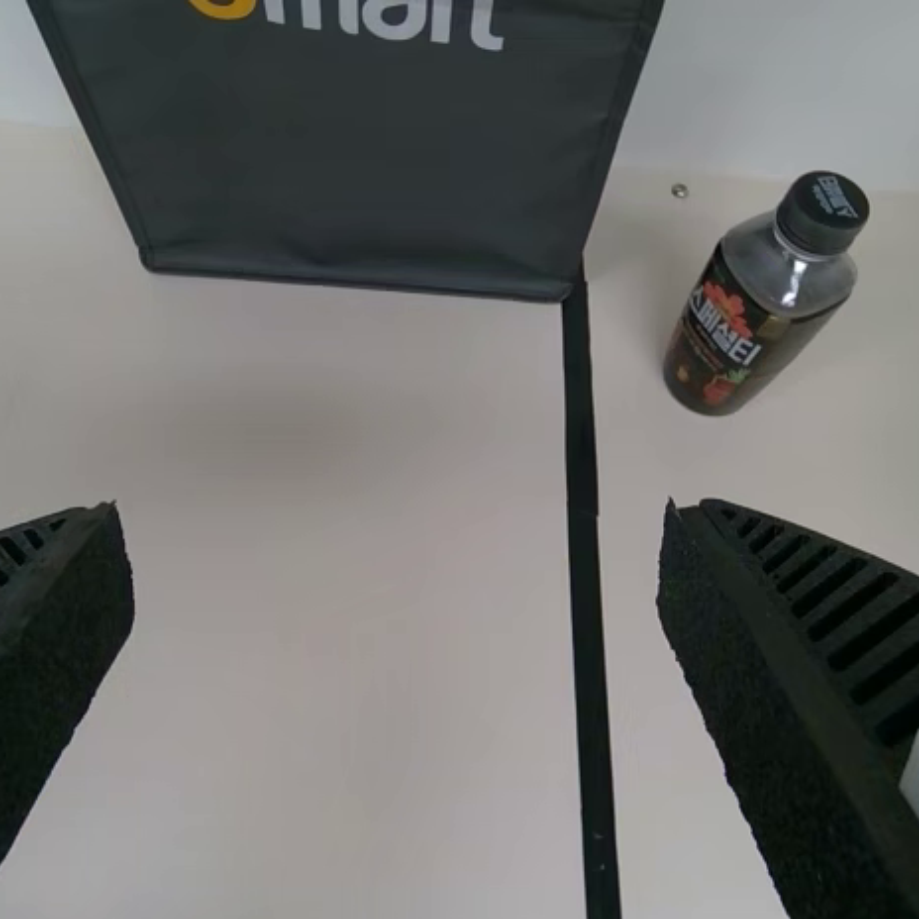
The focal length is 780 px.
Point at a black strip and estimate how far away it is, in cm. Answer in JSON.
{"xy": [579, 397], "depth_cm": 50.7}
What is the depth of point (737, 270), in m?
0.406
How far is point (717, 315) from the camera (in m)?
0.431
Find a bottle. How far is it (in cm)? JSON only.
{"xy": [781, 272], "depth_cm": 39.3}
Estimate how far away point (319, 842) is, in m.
0.387
